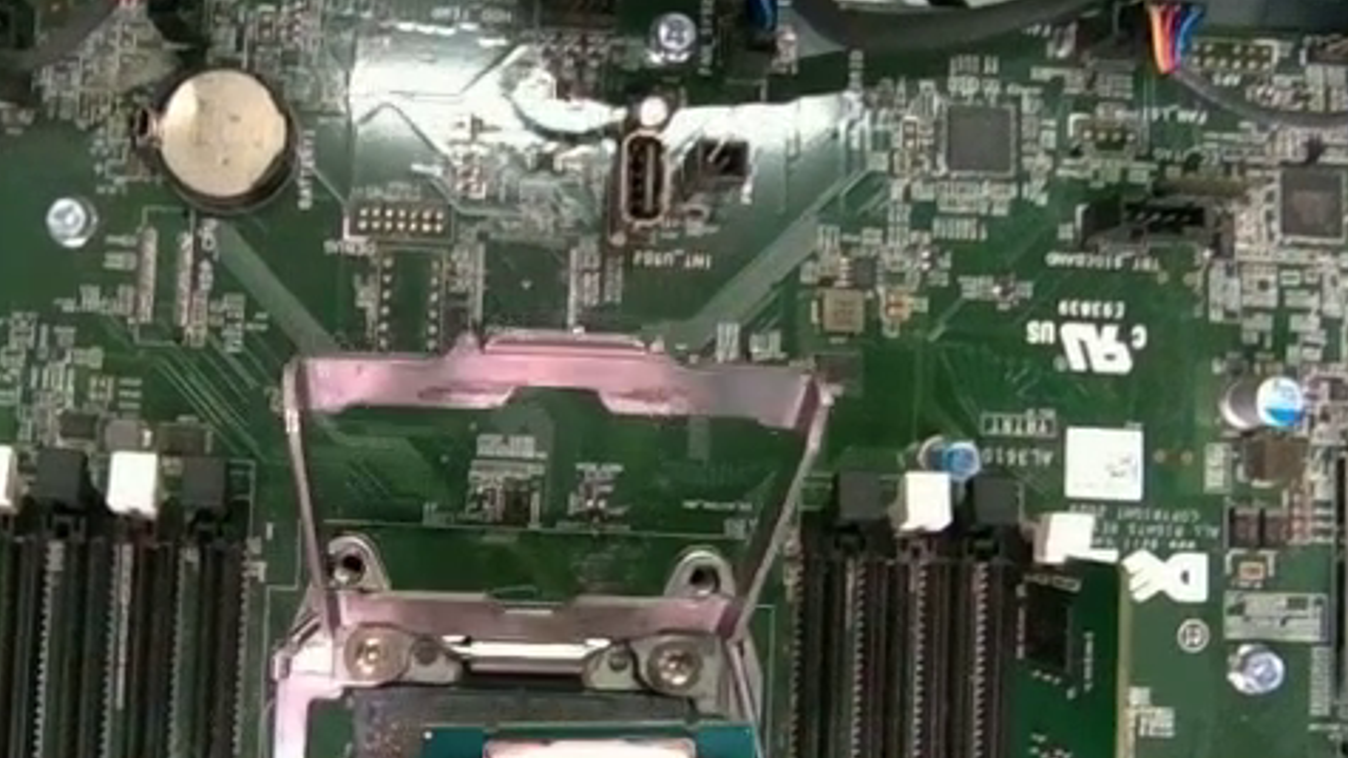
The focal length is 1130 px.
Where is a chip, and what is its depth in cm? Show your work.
Location: (1312, 188)
Edge pixels: (1312, 166), (1312, 237)
Size in pixels = 237 − 166 = 71 px
Physical size ≈ 1.2 cm
Depth = focal length × physical size ÷ size in pixels = 1130 × 1.2 ÷ 71 = 19.1 cm
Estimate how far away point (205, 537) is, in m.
0.17
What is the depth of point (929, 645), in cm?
17.6
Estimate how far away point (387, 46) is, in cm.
18.2
